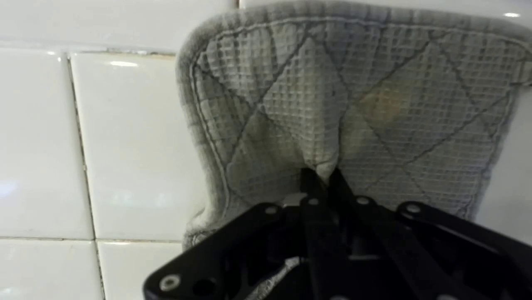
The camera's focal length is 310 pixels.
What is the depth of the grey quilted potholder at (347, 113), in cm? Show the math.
Physical span ~ 17.3 cm
Edge pixels: (190, 129), (516, 97)
Apparent span = sqrt((516 - 190)**2 + (129 - 97)**2) = 328 px
Distance = focal length * physical span / apparent span = 310 * 17.3 / 328 = 16.4 cm
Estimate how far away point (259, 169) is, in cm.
17.2
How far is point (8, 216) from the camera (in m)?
0.177
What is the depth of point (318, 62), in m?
0.146
